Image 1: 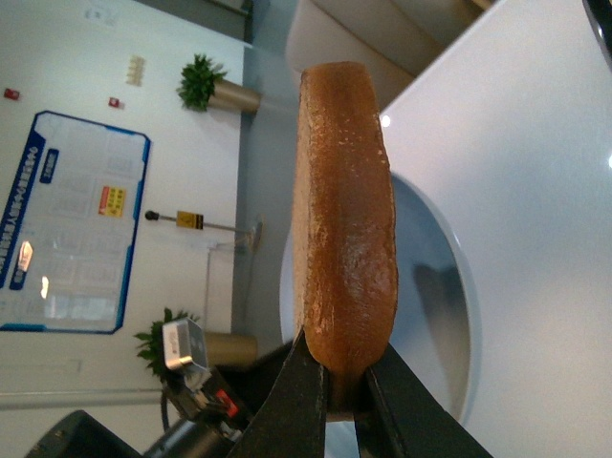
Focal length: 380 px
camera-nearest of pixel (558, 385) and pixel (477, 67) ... pixel (558, 385)
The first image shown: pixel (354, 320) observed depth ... 7.7 cm
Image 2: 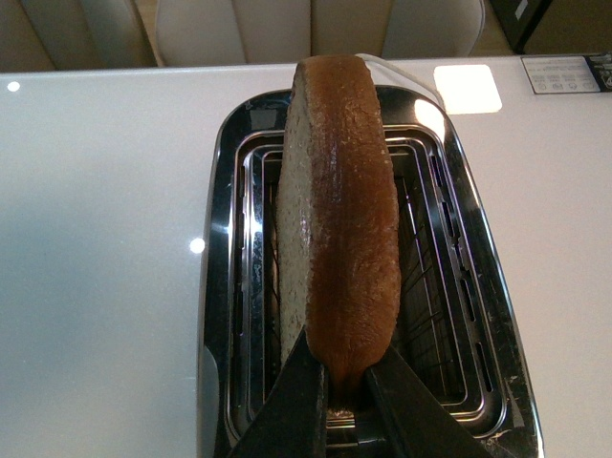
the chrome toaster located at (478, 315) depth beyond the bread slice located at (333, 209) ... 10.8 cm
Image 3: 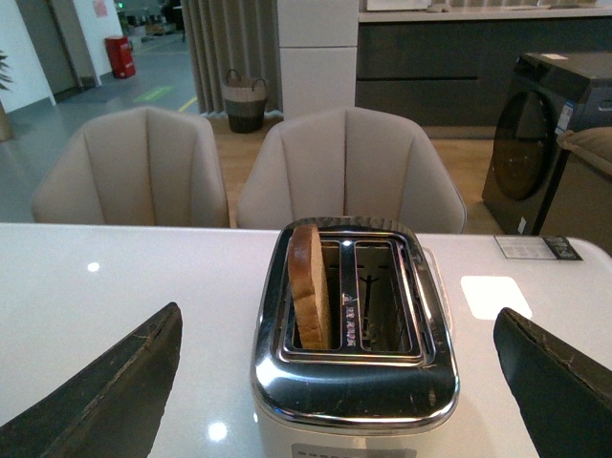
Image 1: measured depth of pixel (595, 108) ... 42.9 cm
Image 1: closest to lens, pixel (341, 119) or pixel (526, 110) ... pixel (341, 119)
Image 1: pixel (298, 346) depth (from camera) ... 8.3 cm
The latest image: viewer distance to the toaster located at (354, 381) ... 25.9 cm
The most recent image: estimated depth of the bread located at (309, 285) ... 29.7 cm
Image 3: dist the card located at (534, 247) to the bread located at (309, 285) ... 59.1 cm
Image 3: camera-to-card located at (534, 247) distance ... 70.7 cm
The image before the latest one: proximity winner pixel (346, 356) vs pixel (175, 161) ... pixel (346, 356)
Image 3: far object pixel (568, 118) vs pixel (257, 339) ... pixel (568, 118)
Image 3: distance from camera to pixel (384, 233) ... 40.8 cm
